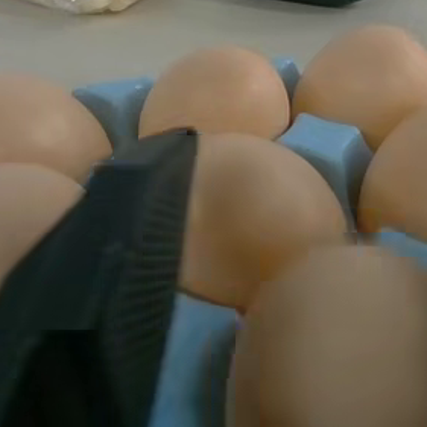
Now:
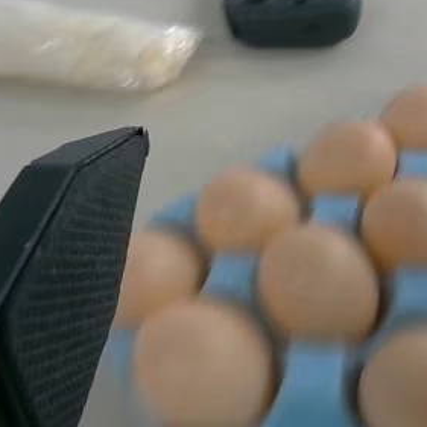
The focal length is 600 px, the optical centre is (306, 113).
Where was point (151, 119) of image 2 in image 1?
[64, 39]
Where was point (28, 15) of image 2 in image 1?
out of view
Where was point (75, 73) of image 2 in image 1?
out of view
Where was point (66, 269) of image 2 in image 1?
on the gripper
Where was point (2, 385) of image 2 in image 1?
on the gripper
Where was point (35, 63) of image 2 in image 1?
out of view
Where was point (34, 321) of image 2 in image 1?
on the gripper
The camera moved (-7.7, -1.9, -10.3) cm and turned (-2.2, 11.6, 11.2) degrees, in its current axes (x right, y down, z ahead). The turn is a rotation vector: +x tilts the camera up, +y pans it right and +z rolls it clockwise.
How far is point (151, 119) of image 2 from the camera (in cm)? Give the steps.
Same point in image 1: (64, 39)
Lens distortion: small
Without the rotation = (64, 39) rotated by (2.2, -11.6, -11.2) degrees = (-107, 73)
Parallax in x = -107 - 151 = -258 px
Pixels from centre = -107 - 306 = -413 px
Depth = (focal length × move right - pixels from centre × move ahead) / parallax = (600 × (-7.7) - (-413) × (-10.3)) / (-258) = (-4620 - 4253.9) / (-258) = -8873.9 / (-258) = 34.4 cm
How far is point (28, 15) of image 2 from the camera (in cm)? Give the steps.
Same point in image 1: out of view, so can't triangulate
Depth by eye ≈ 38.1 cm
